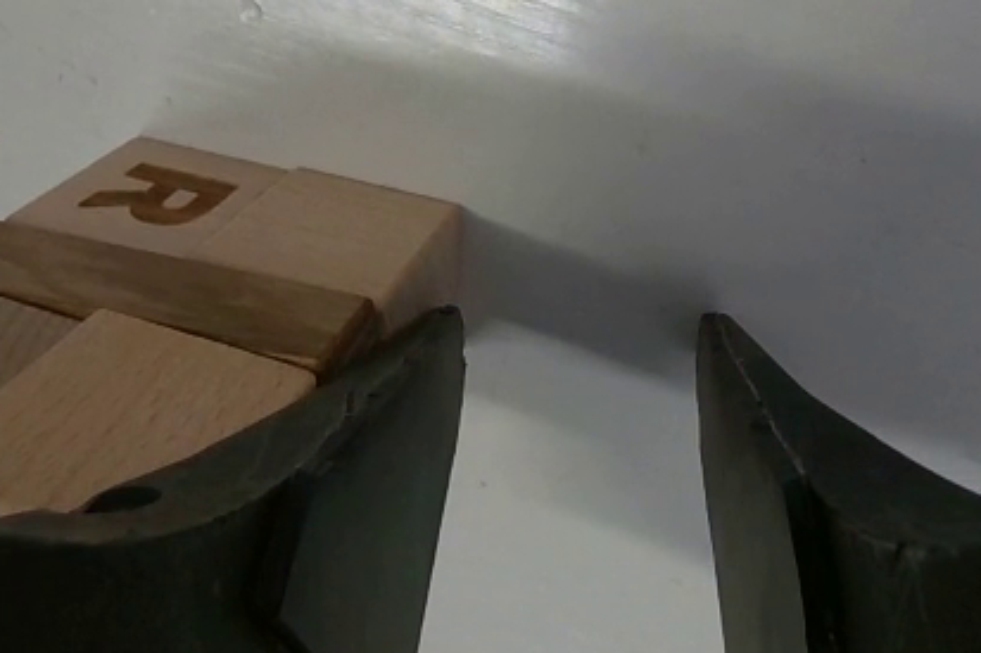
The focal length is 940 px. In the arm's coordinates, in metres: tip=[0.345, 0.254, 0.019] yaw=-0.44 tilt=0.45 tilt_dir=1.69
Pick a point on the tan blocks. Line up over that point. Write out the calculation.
Tan blocks: pixel (119, 331)
Spot straight below the gripper: (587, 314)
Gap right in the picture ≈ -0.047 m
Gap up in the picture ≈ 0.020 m
Picture right, in the arm's axes = (cos(yaw), sin(yaw)) = (cos(-0.44), sin(-0.44)) = (0.905, -0.426)
Picture up, in the arm's axes = (-sin(yaw), cos(yaw)) = (0.426, 0.905)
Move = gap right × picture right + gap up × picture up = -0.047 × (0.905, -0.426) + 0.020 × (0.426, 0.905) = (-0.034, 0.038) m
Target = tip + move = (0.345, 0.254) + (-0.034, 0.038) = (0.311, 0.292) m
Distance to move = √((-0.034)² + 0.038²) = 0.051 m
Lined up before the move (within 0.02 m)? 0.051 ≥ 0.02, so no
